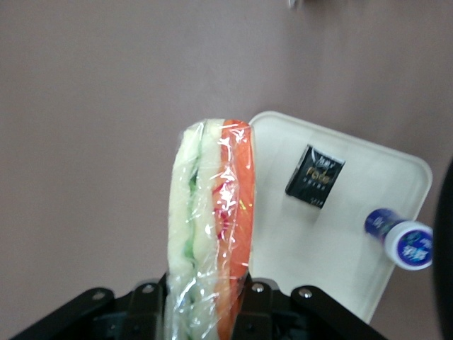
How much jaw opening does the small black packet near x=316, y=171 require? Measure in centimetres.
5.3 centimetres
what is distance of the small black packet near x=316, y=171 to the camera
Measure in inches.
14.1 inches
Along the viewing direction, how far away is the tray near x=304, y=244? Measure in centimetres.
40.2 centimetres
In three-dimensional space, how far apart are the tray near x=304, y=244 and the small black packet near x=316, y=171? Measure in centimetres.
11.7 centimetres
